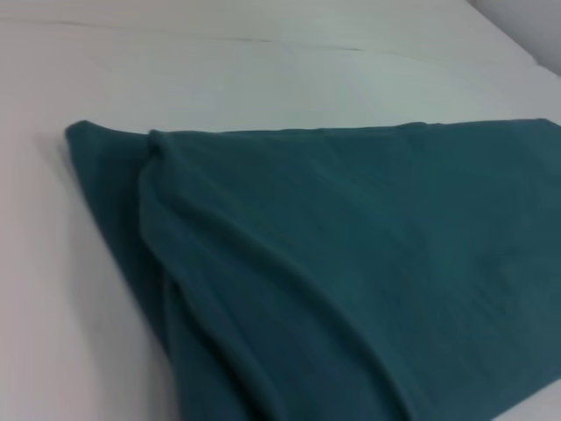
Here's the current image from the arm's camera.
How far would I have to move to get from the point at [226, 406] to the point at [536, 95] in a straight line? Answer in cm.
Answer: It comes to 66.2 cm.
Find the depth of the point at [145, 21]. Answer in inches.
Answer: Estimated at 16.0 in.
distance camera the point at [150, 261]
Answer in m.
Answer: I'd say 0.249 m.
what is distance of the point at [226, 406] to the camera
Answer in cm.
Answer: The depth is 21.2 cm.
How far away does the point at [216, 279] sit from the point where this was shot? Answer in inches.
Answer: It's 9.8 in away.
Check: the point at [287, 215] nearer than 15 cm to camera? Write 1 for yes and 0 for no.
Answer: 0
